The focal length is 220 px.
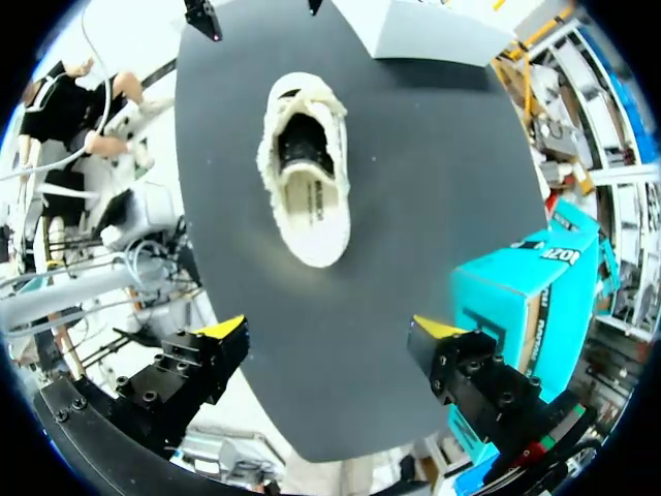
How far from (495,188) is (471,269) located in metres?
0.158

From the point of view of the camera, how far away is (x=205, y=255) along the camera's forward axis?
286 millimetres

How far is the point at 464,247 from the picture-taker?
0.298 metres

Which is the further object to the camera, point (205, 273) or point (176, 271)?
point (176, 271)

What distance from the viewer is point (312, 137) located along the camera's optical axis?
216 mm

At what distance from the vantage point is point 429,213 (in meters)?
0.292

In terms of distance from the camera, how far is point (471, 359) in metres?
0.062

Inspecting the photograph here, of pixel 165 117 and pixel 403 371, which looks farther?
pixel 165 117

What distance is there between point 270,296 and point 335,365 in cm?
14.8

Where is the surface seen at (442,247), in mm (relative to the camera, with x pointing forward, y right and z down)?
(297, 166, 3)

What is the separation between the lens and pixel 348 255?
0.959ft

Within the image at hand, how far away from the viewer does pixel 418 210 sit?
0.292 metres

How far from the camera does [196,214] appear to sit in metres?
0.281

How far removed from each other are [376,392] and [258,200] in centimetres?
36.2

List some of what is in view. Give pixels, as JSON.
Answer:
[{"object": "shoe", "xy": [305, 171]}, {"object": "shoebox", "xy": [516, 300]}]

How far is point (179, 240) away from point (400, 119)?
1052 millimetres

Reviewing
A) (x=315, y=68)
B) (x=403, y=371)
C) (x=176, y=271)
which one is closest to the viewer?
(x=315, y=68)

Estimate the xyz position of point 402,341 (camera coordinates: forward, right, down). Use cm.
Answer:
(30.5, 11.1, 15.0)
